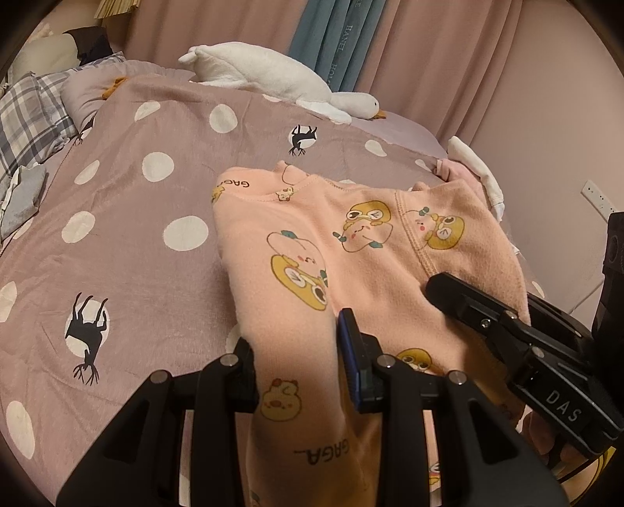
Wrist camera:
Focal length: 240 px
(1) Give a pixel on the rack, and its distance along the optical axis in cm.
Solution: I can't answer that: there isn't a rack in the photo.
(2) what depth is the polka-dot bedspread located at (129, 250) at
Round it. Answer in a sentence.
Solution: The distance from the camera to the polka-dot bedspread located at (129, 250) comes out to 25 cm.
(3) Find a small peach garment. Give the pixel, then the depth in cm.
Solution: (351, 250), 15 cm
